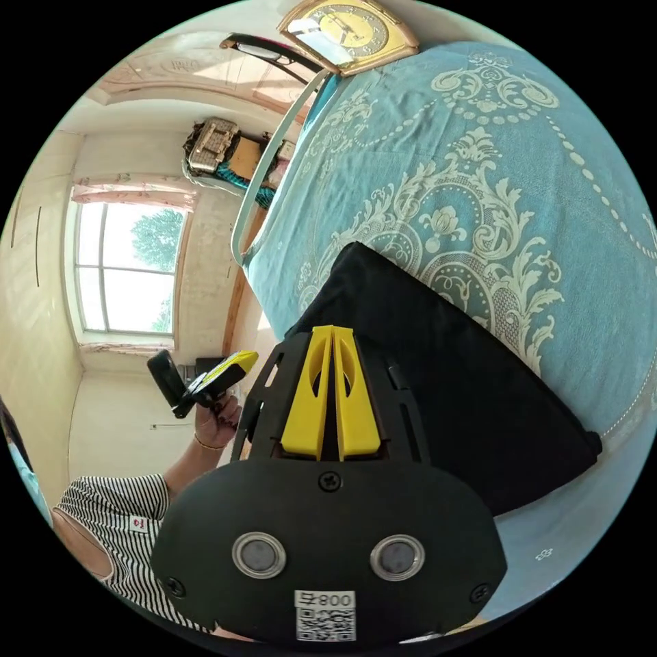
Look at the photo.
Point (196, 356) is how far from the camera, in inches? 142.9 inches
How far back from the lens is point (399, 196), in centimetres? 24.2 centimetres
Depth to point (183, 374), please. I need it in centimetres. 331.7 centimetres
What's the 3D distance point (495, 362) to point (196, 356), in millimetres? 4709 millimetres
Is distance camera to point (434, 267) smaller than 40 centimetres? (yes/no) yes
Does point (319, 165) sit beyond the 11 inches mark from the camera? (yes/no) yes
